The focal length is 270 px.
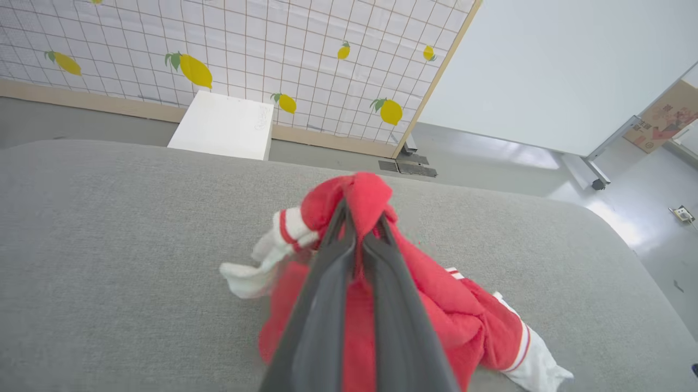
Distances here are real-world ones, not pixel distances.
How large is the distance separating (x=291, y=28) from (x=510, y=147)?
1.24 meters

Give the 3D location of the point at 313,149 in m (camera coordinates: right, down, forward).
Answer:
(-0.125, -0.131, 0.981)

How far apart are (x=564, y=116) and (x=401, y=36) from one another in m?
1.01

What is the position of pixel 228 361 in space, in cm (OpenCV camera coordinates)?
(-10.1, 15.1, 22.1)

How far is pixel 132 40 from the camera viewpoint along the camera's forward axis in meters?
0.67

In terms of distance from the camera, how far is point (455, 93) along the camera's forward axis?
1.08m

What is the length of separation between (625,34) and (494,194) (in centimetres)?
104.0

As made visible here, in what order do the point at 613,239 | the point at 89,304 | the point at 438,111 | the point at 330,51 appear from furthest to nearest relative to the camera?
the point at 438,111 > the point at 330,51 > the point at 613,239 > the point at 89,304

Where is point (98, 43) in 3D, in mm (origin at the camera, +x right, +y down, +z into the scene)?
(-652, -371, 663)

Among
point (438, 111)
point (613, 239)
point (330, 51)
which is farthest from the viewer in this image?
point (438, 111)

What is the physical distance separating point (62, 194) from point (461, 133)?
1.41 m

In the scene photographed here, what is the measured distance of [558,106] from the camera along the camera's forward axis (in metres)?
1.17

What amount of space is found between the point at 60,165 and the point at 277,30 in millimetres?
556

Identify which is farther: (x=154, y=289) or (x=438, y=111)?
(x=438, y=111)

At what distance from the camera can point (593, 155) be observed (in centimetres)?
141.0

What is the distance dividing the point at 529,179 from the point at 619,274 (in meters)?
0.90

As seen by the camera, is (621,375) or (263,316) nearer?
(263,316)

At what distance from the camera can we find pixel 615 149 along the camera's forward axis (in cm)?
180.7

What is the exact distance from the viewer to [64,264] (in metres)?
0.23

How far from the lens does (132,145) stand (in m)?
0.36

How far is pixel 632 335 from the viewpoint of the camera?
0.36m

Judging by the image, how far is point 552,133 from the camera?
129.5cm

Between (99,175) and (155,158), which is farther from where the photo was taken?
(155,158)
